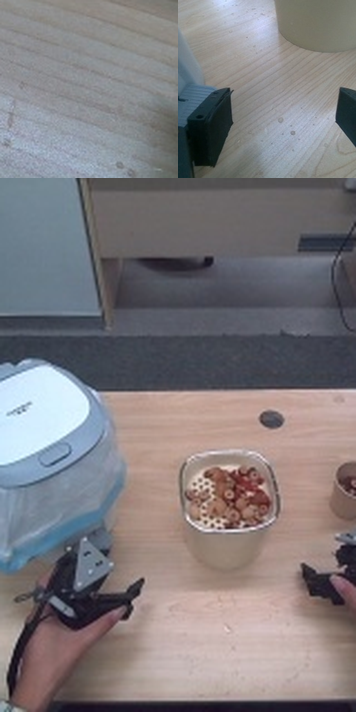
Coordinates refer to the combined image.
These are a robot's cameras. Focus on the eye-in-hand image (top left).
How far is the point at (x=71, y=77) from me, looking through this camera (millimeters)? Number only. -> 108
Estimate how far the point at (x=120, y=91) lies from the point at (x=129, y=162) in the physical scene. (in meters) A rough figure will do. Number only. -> 0.02
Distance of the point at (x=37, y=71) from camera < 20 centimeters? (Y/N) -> Y
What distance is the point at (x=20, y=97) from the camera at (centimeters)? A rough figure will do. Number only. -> 10
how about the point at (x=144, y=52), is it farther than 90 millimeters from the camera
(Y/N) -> Y
